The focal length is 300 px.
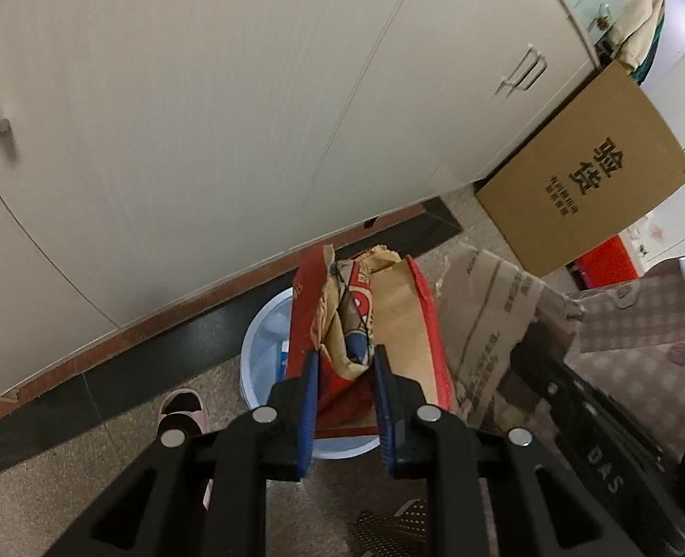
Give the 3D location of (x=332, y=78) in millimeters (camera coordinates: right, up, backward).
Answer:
(-11, 208, -266)

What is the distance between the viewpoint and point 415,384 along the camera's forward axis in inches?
3.56

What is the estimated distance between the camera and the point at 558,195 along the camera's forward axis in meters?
0.843

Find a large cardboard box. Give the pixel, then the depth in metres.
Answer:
(587, 168), 0.711 metres

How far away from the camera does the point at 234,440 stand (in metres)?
0.063

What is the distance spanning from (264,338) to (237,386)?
0.241m

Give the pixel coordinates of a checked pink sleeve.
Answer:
[646,330]

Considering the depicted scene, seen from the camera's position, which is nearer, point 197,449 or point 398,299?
point 197,449

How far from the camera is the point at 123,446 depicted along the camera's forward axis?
1.411 feet

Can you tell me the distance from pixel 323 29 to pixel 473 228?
0.977 meters

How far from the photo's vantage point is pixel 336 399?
0.110 m

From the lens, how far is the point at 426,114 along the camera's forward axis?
43.1cm

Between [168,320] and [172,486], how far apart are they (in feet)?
2.045

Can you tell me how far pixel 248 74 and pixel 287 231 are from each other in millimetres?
367

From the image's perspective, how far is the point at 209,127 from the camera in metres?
0.237

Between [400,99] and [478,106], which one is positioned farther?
[478,106]

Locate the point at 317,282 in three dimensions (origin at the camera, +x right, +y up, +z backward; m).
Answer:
(-0.012, -0.002, -0.149)

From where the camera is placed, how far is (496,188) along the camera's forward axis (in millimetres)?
1037

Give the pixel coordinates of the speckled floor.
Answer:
(95, 444)

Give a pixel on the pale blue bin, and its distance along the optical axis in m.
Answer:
(262, 340), 0.409 m

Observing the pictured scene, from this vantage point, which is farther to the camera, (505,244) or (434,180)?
(505,244)
